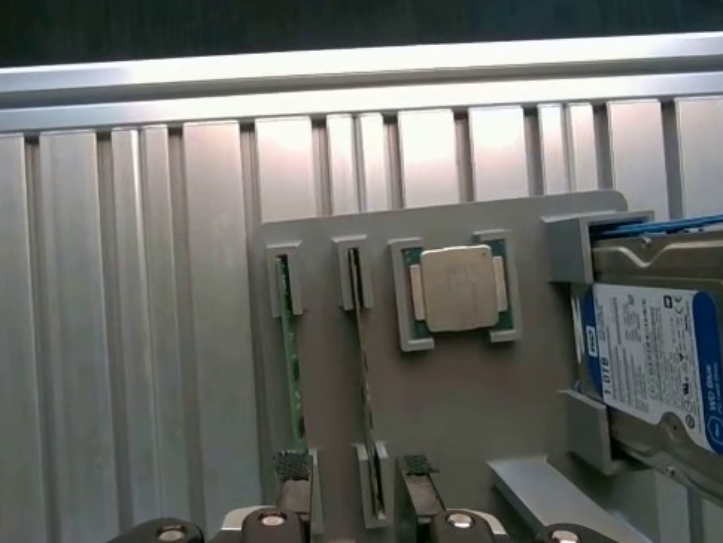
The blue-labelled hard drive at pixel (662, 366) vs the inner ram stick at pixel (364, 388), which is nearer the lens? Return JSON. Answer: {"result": "blue-labelled hard drive"}
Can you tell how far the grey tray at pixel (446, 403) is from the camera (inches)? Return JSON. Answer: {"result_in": 12.7}
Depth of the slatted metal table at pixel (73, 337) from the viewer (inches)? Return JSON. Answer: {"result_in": 12.3}
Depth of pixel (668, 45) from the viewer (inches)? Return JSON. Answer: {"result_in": 13.4}
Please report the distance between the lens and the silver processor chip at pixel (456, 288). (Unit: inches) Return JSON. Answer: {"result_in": 12.2}
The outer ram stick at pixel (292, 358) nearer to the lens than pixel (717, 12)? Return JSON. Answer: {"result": true}
